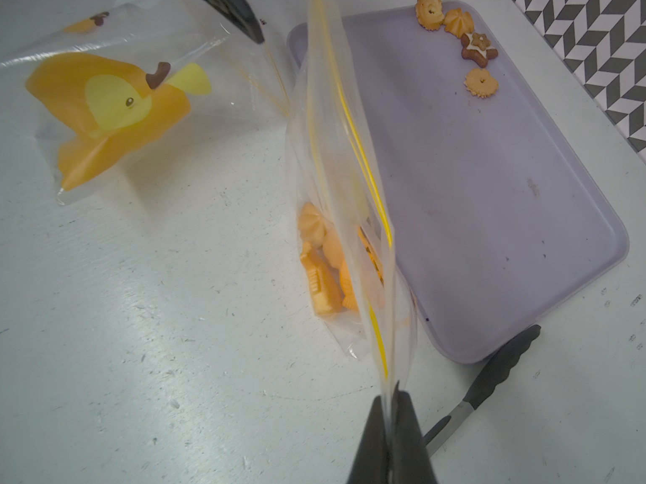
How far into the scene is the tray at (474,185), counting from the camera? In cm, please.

Approx. 31.4 cm.

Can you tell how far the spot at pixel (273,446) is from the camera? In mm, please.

Approx. 219 mm.

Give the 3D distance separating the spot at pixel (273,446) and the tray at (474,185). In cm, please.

Approx. 31.4 cm.

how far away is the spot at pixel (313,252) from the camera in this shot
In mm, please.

Approx. 250 mm.

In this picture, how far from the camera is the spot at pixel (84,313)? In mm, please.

Approx. 245 mm.

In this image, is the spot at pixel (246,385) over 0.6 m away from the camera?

No.

